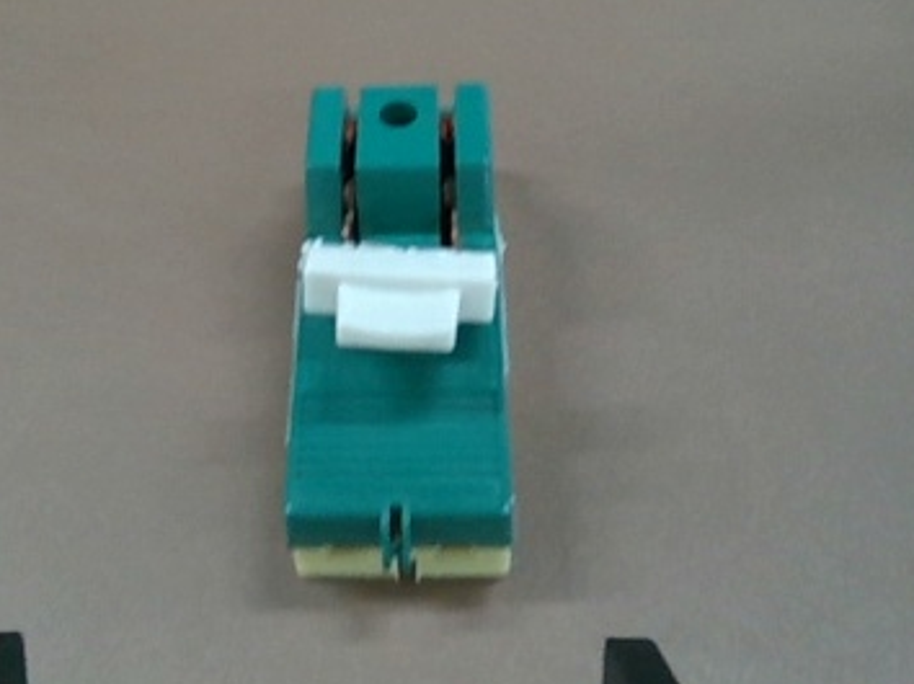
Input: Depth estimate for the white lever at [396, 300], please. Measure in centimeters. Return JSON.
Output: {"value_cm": 19.0}
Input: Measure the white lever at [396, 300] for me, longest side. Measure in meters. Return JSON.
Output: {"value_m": 0.037}
